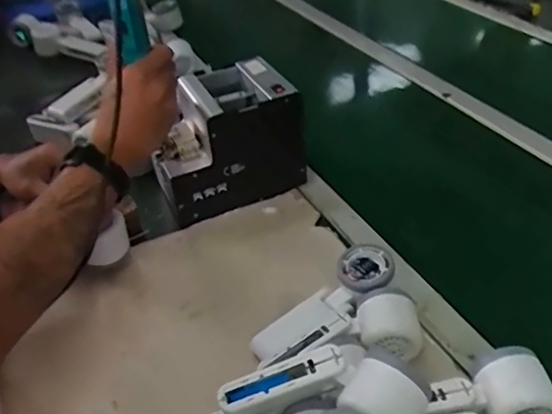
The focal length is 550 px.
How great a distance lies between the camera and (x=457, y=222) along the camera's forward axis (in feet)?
4.074

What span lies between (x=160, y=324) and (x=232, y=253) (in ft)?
0.403

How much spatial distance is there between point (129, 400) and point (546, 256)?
1036 millimetres

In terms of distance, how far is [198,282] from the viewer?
2.005ft

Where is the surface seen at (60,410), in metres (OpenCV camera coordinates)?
(-0.195, 0.185, 0.503)

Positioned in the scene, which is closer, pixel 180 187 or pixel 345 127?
pixel 180 187

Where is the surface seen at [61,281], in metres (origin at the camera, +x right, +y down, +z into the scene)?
(-0.201, 0.070, 0.520)

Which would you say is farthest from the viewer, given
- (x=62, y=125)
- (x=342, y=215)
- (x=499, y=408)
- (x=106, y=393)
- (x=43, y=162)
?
(x=62, y=125)

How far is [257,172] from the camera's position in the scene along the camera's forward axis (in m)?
0.692

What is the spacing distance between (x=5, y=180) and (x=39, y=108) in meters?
0.229

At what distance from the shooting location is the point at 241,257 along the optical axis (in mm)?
642

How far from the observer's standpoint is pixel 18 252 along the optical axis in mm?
477

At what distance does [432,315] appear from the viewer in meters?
0.578

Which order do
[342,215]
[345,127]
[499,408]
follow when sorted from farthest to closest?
[345,127], [342,215], [499,408]

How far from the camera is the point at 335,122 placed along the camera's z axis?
5.124ft

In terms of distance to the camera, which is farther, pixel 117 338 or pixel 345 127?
pixel 345 127

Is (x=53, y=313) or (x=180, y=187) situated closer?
(x=53, y=313)

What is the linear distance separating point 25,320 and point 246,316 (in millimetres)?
213

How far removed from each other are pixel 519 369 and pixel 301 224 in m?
0.306

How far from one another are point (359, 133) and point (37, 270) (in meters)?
1.132

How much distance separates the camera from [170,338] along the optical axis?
557mm

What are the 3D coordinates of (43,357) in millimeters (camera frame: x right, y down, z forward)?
(-229, 149, 547)

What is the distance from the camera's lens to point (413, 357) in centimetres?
52.3
